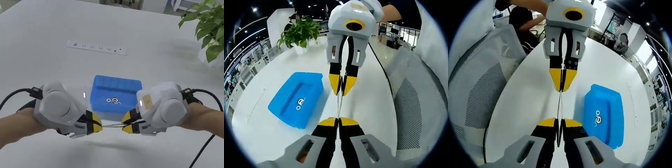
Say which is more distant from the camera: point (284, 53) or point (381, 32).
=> point (381, 32)
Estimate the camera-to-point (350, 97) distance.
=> 8.4in
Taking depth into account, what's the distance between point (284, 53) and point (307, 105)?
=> 40.2in
